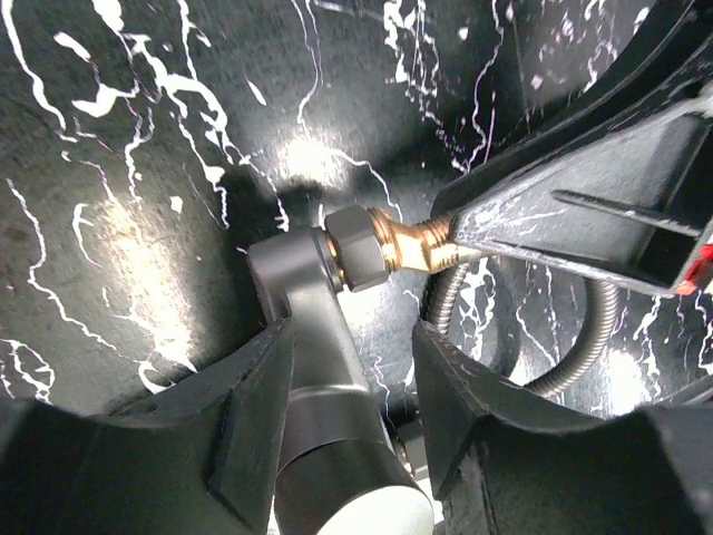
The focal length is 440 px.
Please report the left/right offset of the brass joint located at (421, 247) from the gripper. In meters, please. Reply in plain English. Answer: The lateral offset of the brass joint located at (421, 247) from the gripper fingertips is 0.025 meters right.
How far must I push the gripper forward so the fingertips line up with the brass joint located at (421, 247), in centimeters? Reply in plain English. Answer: The along-axis distance from the fingertips to the brass joint located at (421, 247) works out to 2.9 centimeters.
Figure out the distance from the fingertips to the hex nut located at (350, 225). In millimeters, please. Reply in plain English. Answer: The straight-line distance between the gripper tips and the hex nut located at (350, 225) is 36 millimeters.
